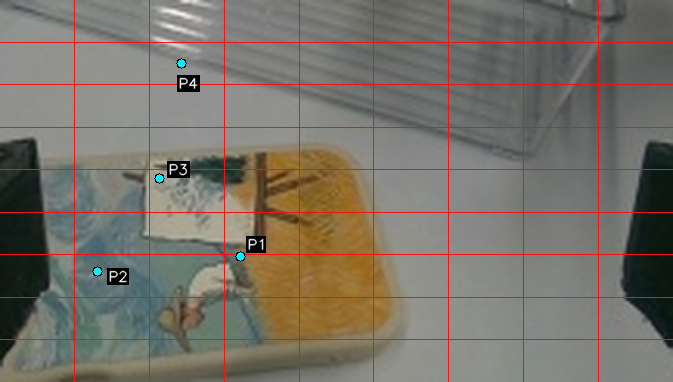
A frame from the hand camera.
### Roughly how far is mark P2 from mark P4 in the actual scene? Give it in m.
0.108 m.

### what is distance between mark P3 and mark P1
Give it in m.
0.042 m.

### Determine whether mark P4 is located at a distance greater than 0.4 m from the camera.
No.

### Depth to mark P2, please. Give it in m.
0.212 m.

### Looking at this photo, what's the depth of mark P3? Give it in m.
0.235 m.

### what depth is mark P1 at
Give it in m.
0.222 m.

